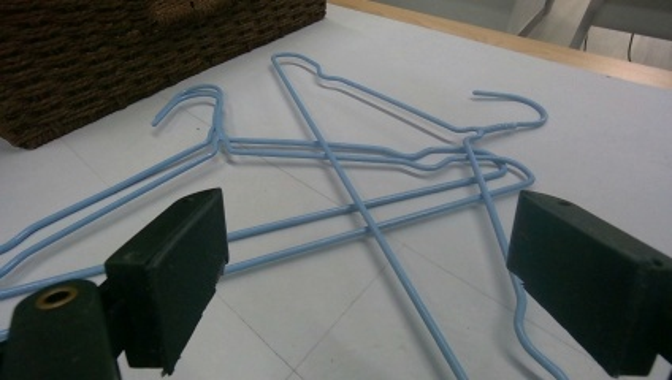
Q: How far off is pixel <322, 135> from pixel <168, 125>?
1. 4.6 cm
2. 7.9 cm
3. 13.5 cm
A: 3.
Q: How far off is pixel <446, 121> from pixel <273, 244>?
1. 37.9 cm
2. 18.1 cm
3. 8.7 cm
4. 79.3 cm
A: 2.
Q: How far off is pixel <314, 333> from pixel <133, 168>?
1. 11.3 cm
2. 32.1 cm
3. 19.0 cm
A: 3.
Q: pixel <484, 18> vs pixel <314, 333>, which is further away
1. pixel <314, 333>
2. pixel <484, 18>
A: 2.
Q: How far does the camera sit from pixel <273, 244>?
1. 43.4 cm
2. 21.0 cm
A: 2.
